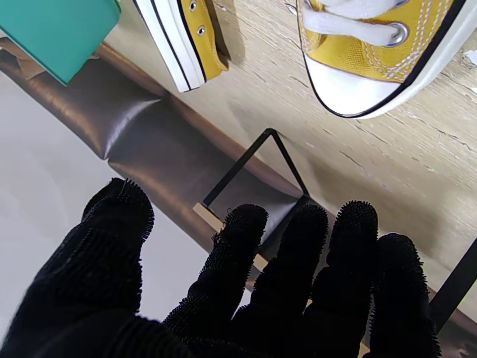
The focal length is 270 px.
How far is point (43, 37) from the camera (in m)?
0.366
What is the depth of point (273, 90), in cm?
30.7
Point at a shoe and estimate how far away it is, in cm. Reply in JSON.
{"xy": [177, 20], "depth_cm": 23.3}
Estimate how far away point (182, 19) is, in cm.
23.3
